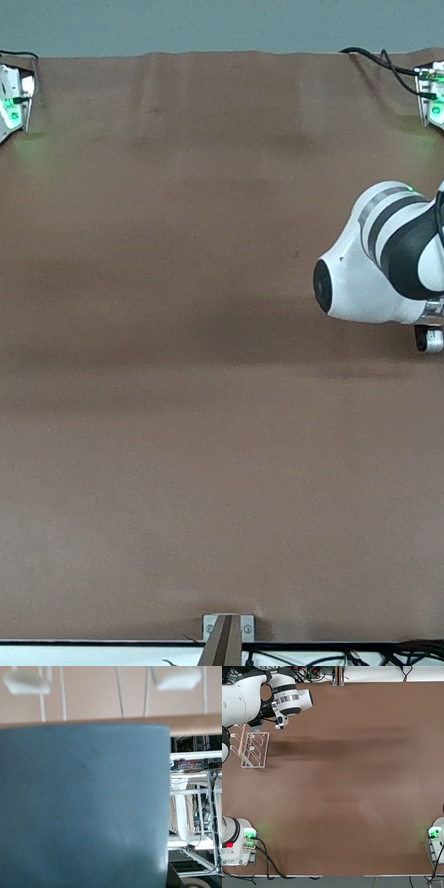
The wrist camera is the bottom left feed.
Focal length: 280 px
What's the distance to the cup seen at (76,823) from the camera position?
Approx. 9.3 centimetres.
Can you tell how far the point at (92,670) is from the camera?
Approx. 48.3 centimetres.
How much farther from the viewer is the point at (194,881) than the point at (22,850)?
Approx. 2.2 centimetres.
Please tell me the depth of the point at (69,835) as seen from the camera.
Approx. 9.4 centimetres.
What depth does the camera see the point at (95,800) at?
Approx. 9.3 centimetres.
How far is the point at (95,800) located from the cup seen at (76,823)?
Approx. 1.0 centimetres.
